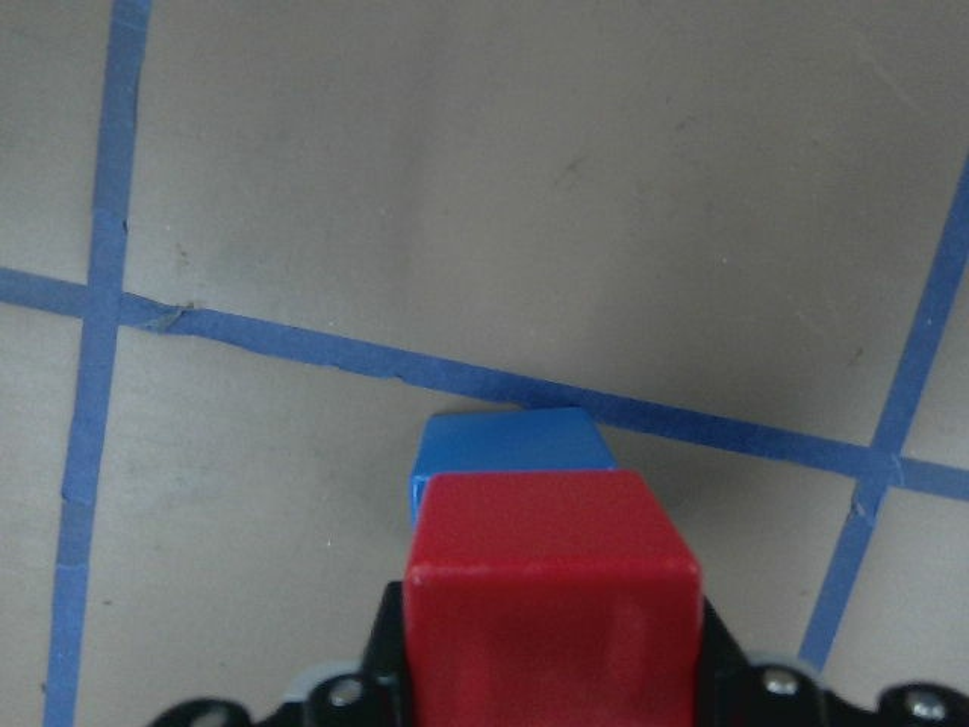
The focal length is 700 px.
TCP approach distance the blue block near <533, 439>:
28 millimeters
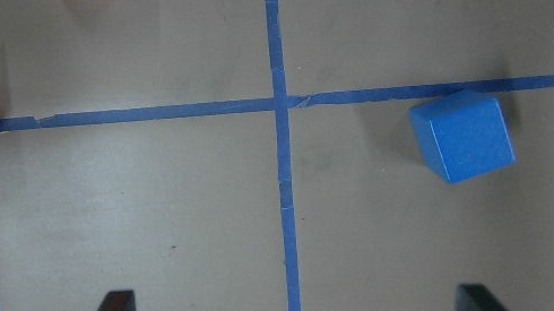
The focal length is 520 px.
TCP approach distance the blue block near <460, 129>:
200 millimeters
